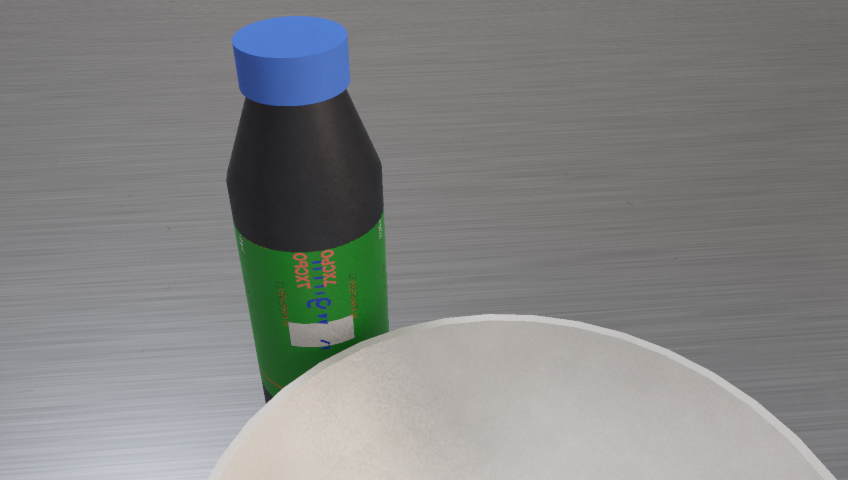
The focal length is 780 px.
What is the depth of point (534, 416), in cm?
24.6
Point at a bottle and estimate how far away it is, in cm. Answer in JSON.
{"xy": [305, 199], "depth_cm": 20.9}
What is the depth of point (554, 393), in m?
0.25
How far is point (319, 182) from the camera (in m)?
0.21
